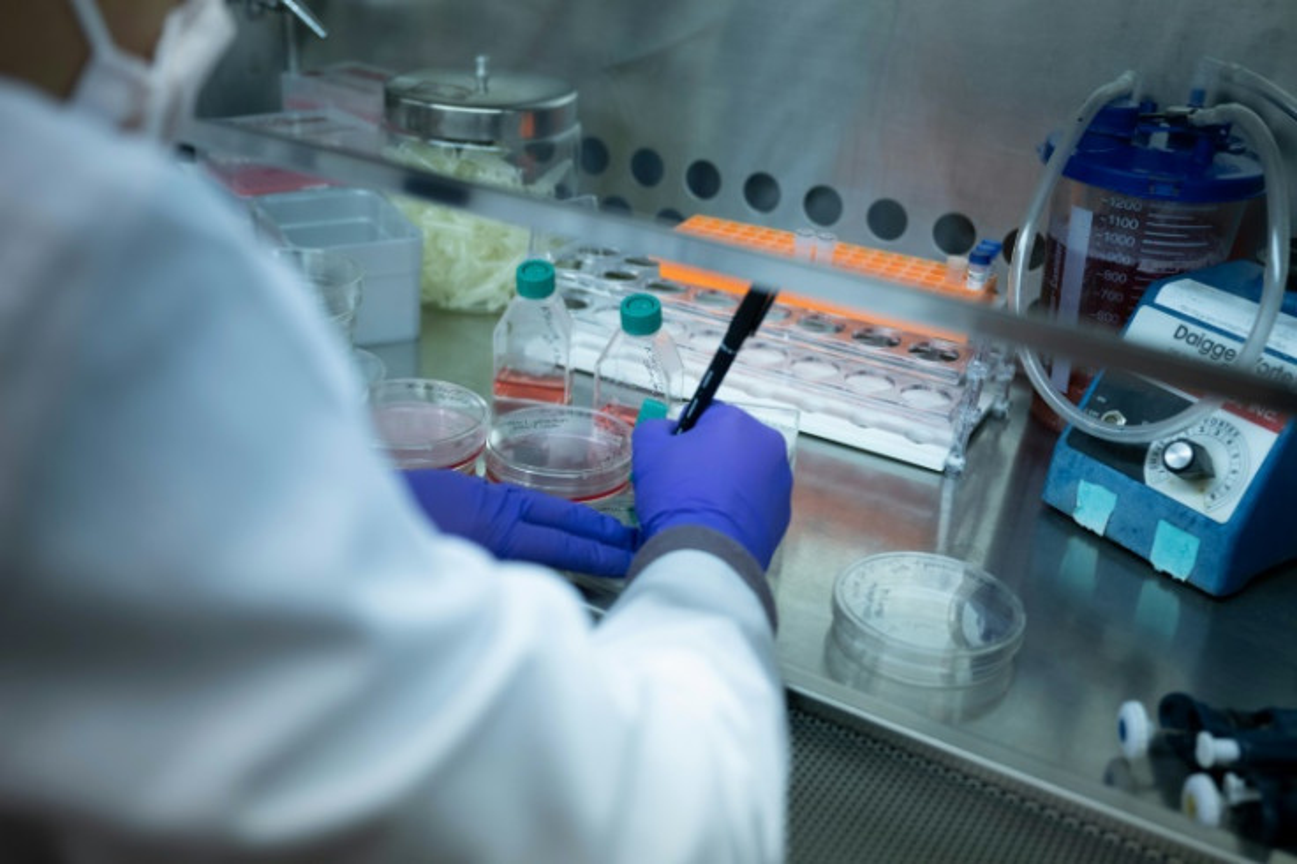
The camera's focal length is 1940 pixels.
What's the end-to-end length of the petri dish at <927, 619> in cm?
approx. 11 centimeters
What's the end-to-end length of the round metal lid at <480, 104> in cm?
approx. 14 centimeters
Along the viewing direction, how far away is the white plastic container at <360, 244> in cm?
approx. 135 centimeters
